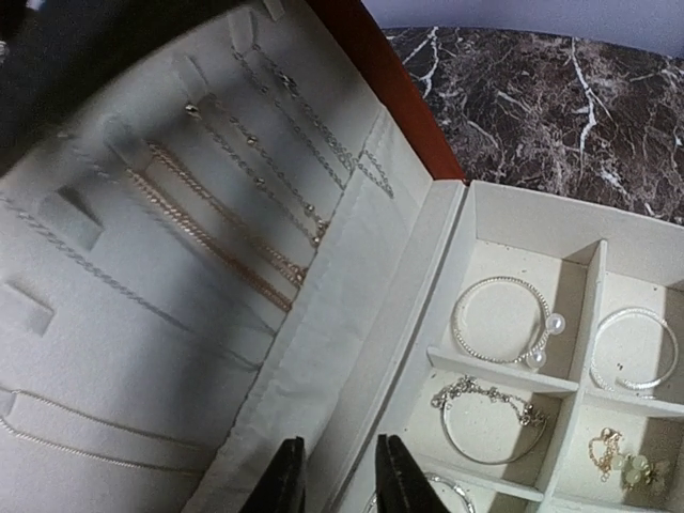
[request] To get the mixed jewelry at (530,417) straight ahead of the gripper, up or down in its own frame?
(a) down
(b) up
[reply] a
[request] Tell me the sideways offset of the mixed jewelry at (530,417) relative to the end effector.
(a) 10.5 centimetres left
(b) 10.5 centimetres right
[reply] b
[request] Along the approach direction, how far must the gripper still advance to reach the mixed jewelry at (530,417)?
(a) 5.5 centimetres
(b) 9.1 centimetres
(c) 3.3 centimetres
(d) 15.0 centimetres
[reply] a
